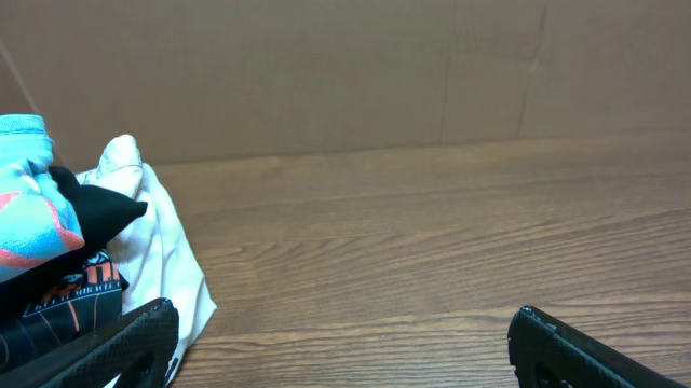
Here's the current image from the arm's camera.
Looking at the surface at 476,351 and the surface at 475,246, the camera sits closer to the surface at 476,351.
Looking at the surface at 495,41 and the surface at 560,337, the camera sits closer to the surface at 560,337.
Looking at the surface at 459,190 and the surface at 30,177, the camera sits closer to the surface at 30,177.
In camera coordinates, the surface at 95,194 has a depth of 264 mm.
